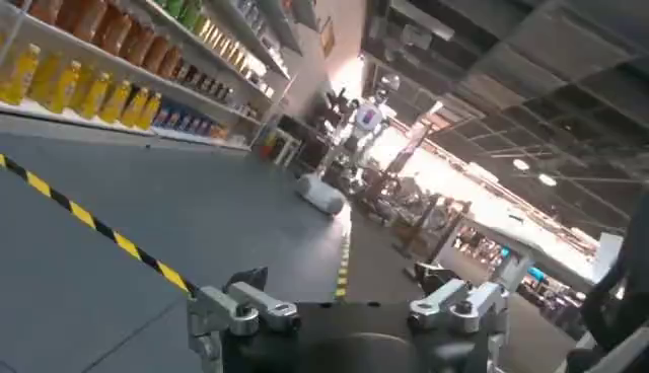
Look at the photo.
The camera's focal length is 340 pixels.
Looking through the camera, the spot at pixel 170,257 is about 1.2 m away.
From the viewpoint of this photo, the spot at pixel 109,247 is 1.0 m away.
Seen from the camera, the spot at pixel 112,146 lies at a depth of 1.8 m.
The distance between the lens and the spot at pixel 34,64 is 1.3 m.
The camera is separated from the spot at pixel 205,132 by 2.9 m.
